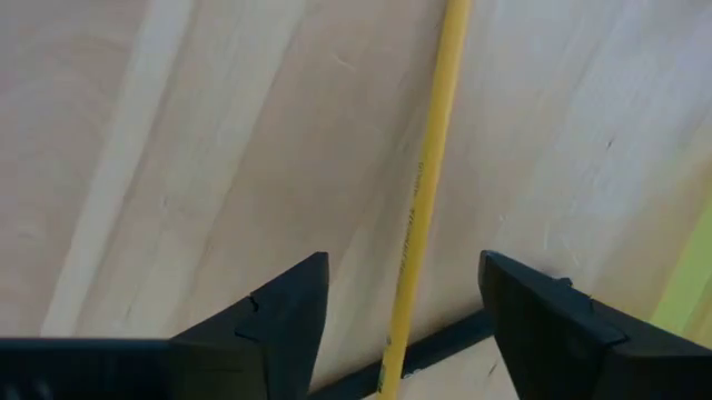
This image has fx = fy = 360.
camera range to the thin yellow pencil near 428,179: 121 mm
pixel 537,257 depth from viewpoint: 133 mm
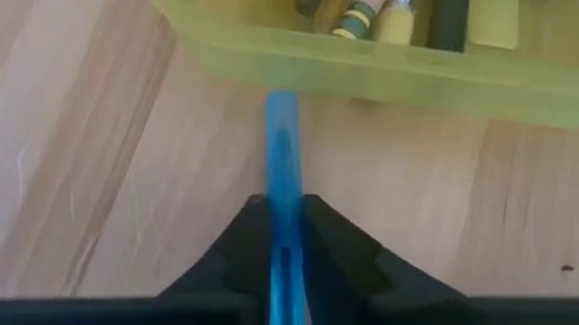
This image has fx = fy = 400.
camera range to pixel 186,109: 94 mm
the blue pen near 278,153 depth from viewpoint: 95 mm
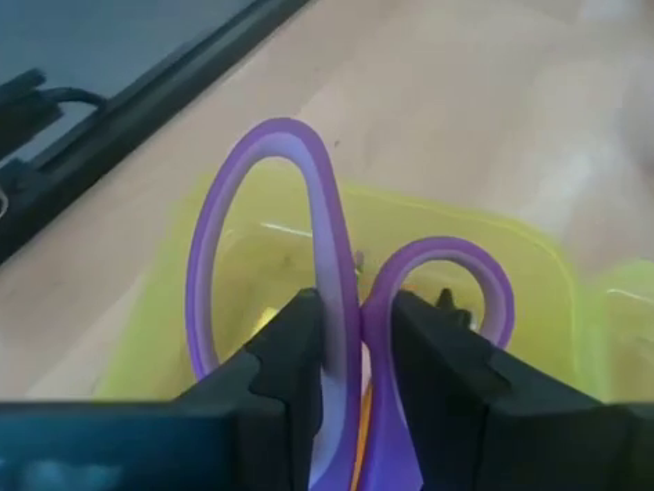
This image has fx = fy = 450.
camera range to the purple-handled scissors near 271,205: 187 mm
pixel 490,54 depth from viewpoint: 273 mm
